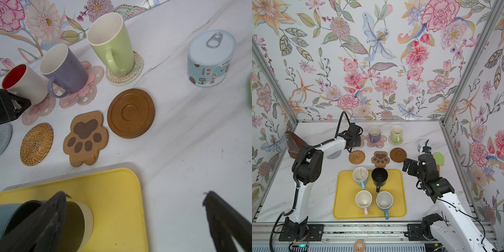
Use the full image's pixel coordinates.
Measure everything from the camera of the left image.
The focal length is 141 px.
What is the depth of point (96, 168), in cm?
29.6
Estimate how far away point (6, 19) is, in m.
0.463
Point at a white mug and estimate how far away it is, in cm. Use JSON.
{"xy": [25, 84], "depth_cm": 36.9}
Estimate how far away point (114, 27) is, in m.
0.308
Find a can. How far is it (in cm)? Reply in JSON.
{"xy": [211, 58], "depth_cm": 23.5}
